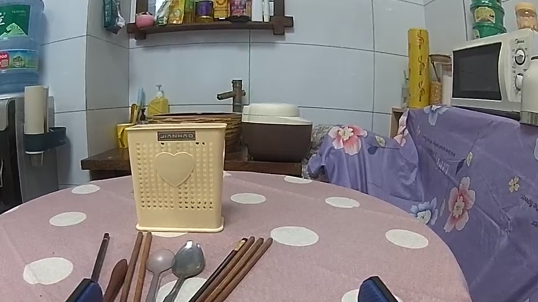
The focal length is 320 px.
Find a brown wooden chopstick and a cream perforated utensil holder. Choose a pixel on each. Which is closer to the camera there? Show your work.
Brown wooden chopstick: at (133, 260), depth: about 36.5 cm
Cream perforated utensil holder: at (176, 162), depth: about 43.6 cm
Comparison: 36.5 < 43.6
Closer to the camera: brown wooden chopstick
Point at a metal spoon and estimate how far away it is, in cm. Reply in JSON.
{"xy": [188, 265], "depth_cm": 34.5}
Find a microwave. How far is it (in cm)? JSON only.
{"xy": [488, 67], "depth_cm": 69.6}
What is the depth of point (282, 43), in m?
1.335
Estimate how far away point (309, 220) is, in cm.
51.0
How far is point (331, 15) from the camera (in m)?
1.270
